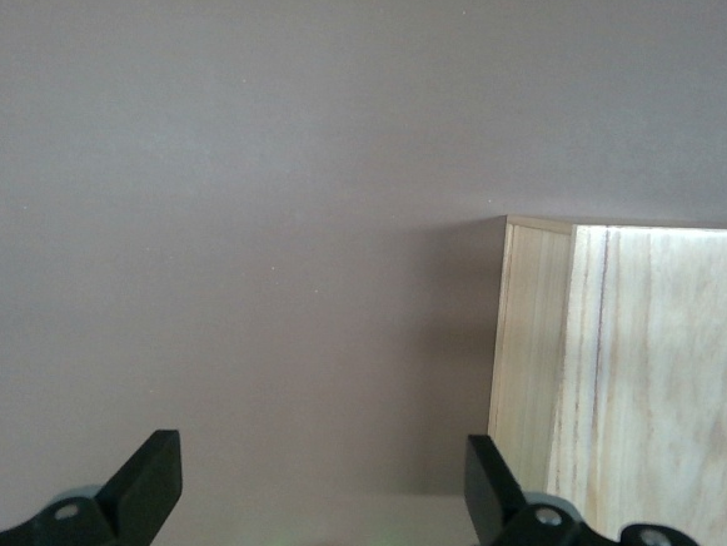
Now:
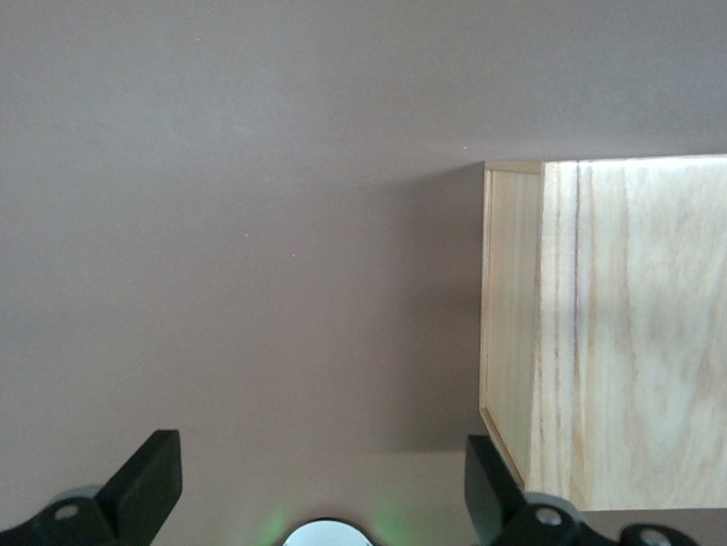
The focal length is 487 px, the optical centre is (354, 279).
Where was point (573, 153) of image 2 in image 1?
[592, 214]
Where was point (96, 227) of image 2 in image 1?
[126, 249]
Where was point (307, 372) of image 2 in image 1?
[319, 407]
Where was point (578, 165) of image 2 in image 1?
[608, 230]
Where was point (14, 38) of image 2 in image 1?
[70, 65]
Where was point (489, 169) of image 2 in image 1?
[512, 223]
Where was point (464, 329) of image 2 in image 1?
[477, 375]
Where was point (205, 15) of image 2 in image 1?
[254, 59]
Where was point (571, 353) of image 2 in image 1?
[590, 407]
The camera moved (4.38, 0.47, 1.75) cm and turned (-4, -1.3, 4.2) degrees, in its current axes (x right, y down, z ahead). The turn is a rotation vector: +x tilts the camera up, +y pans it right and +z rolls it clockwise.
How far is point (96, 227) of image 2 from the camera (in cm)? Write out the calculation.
Same point in image 1: (126, 249)
Lens distortion: small
Corrected for the turn = (126, 249) rotated by (4, 1.3, -4.2) degrees = (135, 232)
Shift in x = 135 - 96 = 39 px
Pixels from centre = 135 - 354 = -219 px
Depth = (focal length * move right - pixels from centre * move ahead) / shift = (487 * 4.38 - (-219) * 1.75) / 39 = (2133.06 - (-383.25)) / 39 = 2516.31 / 39 = 64.5 cm
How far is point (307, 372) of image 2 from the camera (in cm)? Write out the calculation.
Same point in image 1: (319, 407)
Lens distortion: small
Corrected for the turn = (319, 407) rotated by (4, 1.3, -4.2) degrees = (339, 373)
Shift in x = 339 - 307 = 32 px
Pixels from centre = 339 - 354 = -15 px
Depth = (focal length * move right - pixels from centre * move ahead) / shift = (487 * 4.38 - (-15) * 1.75) / 32 = (2133.06 - (-26.25)) / 32 = 2159.31 / 32 = 67.5 cm
